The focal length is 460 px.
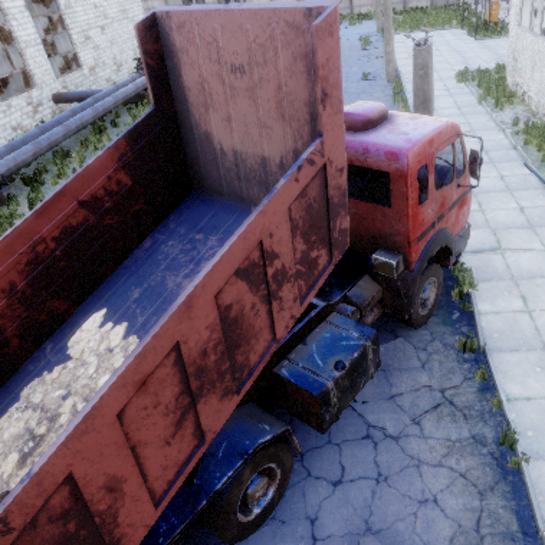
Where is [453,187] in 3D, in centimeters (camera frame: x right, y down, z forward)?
(316, -148, 752)

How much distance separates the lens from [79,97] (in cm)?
2543

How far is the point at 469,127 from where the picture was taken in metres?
16.3

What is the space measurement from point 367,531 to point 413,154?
5038 mm

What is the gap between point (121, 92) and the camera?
23930mm

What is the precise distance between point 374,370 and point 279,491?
2.06 meters

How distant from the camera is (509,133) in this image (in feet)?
50.1

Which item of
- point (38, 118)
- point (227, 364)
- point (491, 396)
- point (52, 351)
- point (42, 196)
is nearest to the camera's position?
point (227, 364)

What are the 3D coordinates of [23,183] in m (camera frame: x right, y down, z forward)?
(-8.84, -3.36, 18.12)

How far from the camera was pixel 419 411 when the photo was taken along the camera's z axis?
7.15 meters

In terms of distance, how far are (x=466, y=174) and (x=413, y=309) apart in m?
2.65

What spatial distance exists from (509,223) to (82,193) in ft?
31.1

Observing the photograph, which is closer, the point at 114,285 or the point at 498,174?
the point at 114,285

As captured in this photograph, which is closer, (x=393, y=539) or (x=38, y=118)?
(x=393, y=539)

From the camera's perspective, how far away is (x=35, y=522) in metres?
3.76

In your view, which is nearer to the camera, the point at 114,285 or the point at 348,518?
the point at 348,518

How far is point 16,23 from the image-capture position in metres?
23.5

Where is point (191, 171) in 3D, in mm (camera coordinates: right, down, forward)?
(-1186, -1570, 7203)

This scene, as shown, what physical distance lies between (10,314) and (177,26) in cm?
410

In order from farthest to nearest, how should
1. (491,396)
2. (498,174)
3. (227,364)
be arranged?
(498,174) > (491,396) > (227,364)

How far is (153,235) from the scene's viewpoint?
7.12 meters

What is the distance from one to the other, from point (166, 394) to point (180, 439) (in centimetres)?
57

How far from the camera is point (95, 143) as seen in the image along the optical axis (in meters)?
20.5
